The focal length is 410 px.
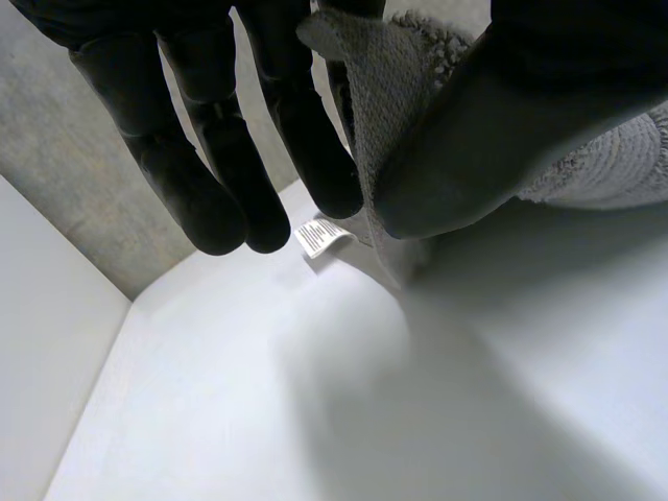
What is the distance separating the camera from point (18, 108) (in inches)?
21.44

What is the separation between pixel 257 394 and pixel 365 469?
10.6 centimetres

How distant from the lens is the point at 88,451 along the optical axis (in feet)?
1.102

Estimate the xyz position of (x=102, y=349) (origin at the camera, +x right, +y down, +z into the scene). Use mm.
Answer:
(-289, 119, 506)

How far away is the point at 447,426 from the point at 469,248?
120mm

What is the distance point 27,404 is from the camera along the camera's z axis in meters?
0.367

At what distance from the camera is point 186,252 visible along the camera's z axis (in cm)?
66.3

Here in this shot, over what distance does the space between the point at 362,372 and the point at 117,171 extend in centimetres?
54.0

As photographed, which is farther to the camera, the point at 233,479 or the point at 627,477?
the point at 233,479

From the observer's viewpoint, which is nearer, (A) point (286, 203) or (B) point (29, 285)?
(B) point (29, 285)

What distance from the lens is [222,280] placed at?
1.543 ft

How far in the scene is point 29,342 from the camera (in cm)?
41.6

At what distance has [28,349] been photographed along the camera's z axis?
410mm

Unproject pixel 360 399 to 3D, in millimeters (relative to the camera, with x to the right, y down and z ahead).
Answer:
(13, 73, 206)

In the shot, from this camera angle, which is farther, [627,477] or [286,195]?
[286,195]

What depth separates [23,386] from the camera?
37.6 cm

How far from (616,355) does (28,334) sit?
505mm

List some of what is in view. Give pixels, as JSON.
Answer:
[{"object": "cloth", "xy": [391, 73]}, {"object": "label", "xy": [320, 236]}]
